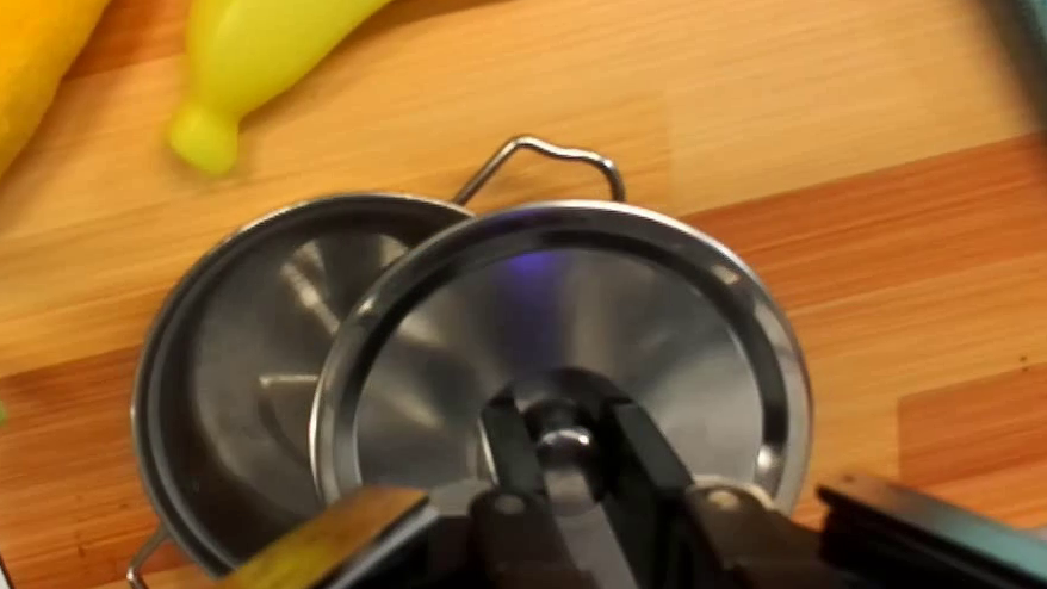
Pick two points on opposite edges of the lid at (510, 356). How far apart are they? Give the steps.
Physical size ≈ 9.4 cm
Opposite edges: (328, 356), (801, 356)
Size in the image = 801 - 328 = 473 px
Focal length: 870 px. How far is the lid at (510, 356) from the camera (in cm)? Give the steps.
Depth = focal length * physical size / size in the image = 870 * 9.4 / 473 = 17.3 cm
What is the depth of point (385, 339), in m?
0.174
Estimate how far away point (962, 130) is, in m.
0.203
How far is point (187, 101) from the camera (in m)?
0.177
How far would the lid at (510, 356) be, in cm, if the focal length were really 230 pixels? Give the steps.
Depth = focal length * physical size / size in the image = 230 * 9.4 / 473 = 4.6 cm
